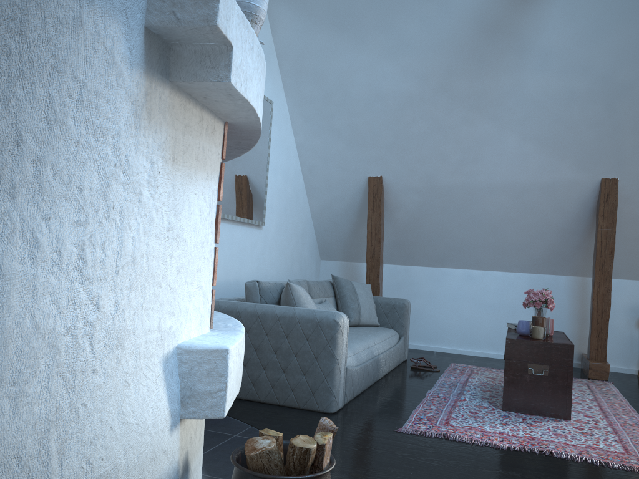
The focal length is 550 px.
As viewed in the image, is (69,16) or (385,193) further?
(385,193)

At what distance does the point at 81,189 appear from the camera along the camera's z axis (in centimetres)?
120

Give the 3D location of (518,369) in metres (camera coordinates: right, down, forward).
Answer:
(1.33, 0.87, 3.72)

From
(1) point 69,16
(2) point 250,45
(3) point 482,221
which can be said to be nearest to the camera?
(1) point 69,16

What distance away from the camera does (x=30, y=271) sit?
1072 millimetres

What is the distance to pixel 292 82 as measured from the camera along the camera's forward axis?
18.0 ft

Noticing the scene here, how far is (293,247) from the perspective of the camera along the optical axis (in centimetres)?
599

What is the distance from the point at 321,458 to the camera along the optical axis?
1649mm

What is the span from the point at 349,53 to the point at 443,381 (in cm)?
303

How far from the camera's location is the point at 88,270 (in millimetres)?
1201

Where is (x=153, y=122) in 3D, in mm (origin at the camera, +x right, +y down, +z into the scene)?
(-426, -301, 1423)

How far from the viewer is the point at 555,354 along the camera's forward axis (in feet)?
12.0

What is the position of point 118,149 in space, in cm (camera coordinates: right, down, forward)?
(-47, -21, 130)

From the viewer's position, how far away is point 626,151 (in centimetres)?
490

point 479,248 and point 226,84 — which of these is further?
point 479,248

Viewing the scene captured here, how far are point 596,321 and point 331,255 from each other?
2949mm

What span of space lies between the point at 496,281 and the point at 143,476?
534 cm

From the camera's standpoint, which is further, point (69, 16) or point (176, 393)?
point (176, 393)

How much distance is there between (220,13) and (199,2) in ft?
0.18

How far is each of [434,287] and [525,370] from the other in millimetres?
2665

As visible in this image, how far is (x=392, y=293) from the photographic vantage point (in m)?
6.50

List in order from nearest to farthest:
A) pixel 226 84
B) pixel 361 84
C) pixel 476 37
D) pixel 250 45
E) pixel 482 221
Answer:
pixel 226 84
pixel 250 45
pixel 476 37
pixel 361 84
pixel 482 221

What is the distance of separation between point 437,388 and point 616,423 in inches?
48.2
